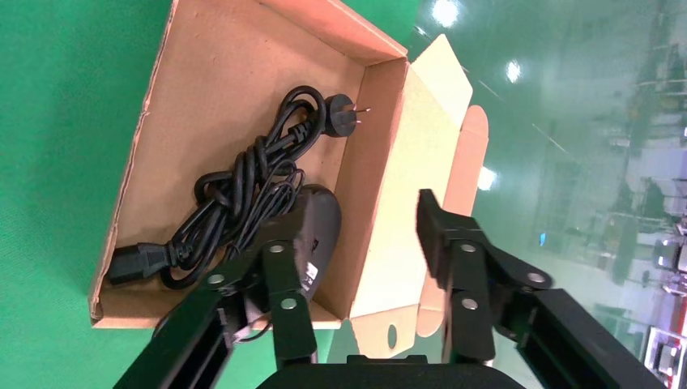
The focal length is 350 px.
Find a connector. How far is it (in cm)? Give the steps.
Position in the image: (139, 259)
Opposite edges: (136, 244), (143, 278)
Apparent size = √((143 - 136)² + (278 - 244)²) = 35 px
Actual size ≈ 2.2 cm
Depth = focal length · actual size / apparent size = 350 · 2.2 / 35 = 22.0 cm
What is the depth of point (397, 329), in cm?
41.2
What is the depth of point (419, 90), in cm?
36.4
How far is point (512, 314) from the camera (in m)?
0.106
